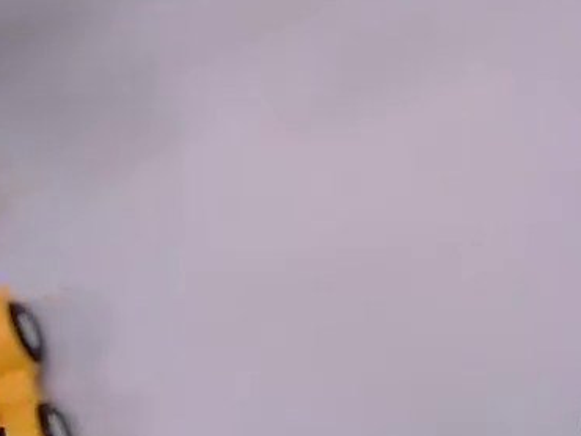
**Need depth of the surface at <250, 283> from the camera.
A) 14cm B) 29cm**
B

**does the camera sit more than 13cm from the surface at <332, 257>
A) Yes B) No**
A

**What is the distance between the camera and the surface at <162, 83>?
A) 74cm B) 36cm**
B

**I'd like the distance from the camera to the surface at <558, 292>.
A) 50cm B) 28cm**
B

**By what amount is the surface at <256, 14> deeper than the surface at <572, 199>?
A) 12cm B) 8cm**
B

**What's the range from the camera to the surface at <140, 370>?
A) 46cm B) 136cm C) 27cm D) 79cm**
C

